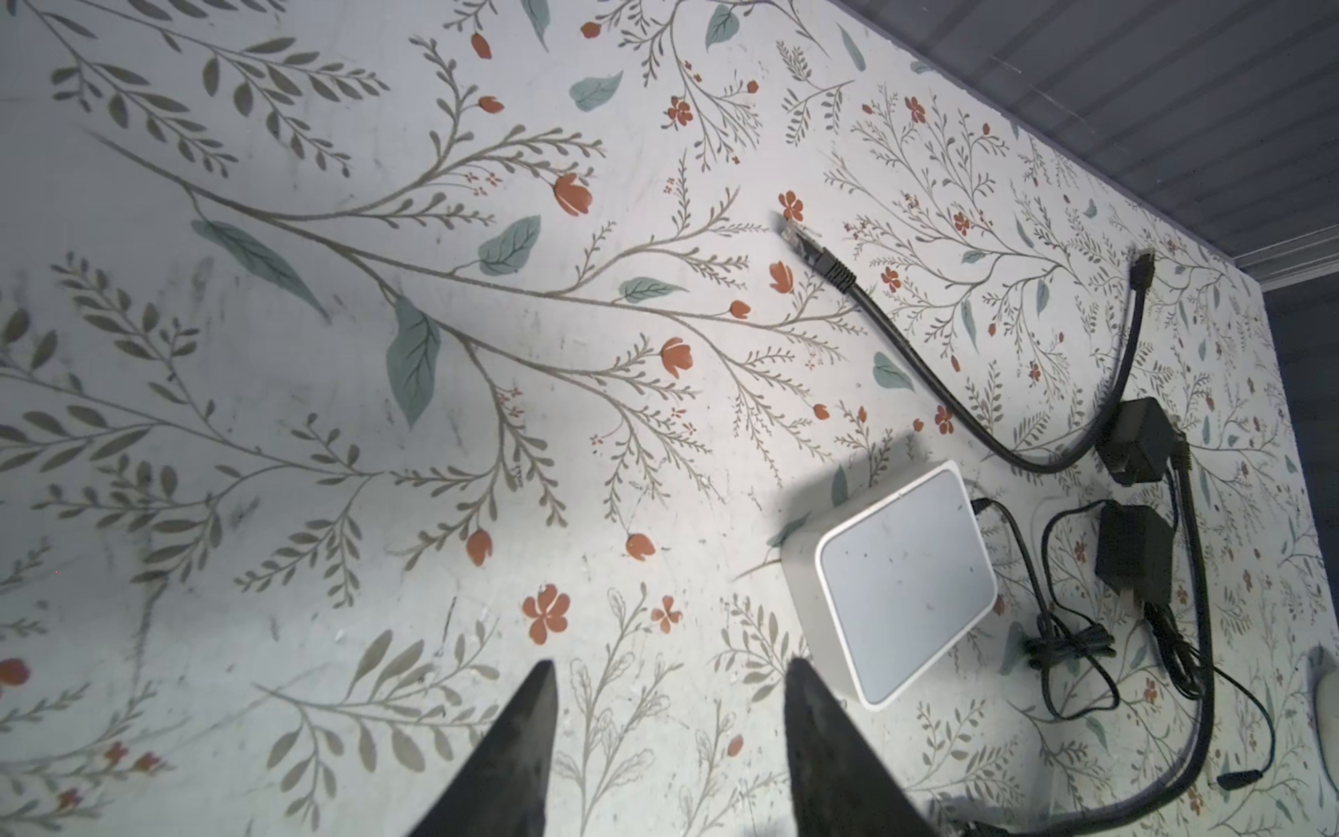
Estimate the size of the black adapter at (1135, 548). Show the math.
Actual span ≈ 5.2 cm
Endpoints: (1132, 589), (1140, 506)
Span in pixels = √((1140 - 1132)² + (589 - 506)²) = 83 px
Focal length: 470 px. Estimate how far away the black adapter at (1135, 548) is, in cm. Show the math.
Distance = focal length × actual span / span in pixels = 470 × 5.2 / 83 = 29.4 cm
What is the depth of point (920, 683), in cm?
23.0
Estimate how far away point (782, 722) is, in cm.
19.4
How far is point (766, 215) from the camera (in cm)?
23.6
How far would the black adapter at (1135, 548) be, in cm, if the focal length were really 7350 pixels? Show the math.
Distance = focal length × actual span / span in pixels = 7350 × 5.2 / 83 = 460.5 cm
